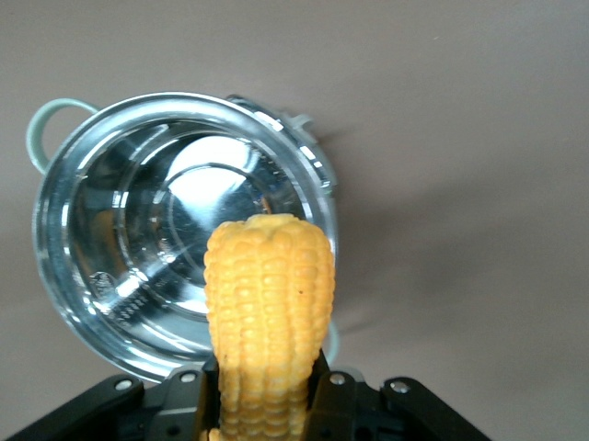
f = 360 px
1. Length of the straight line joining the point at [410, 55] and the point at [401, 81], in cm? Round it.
~3 cm.
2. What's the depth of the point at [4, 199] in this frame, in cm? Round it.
~42 cm.
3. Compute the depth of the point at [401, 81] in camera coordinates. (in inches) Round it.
~14 in.
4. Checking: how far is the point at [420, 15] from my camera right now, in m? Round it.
~0.35 m.
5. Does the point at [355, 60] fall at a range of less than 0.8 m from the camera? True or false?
True.
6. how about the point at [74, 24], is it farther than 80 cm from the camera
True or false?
False.
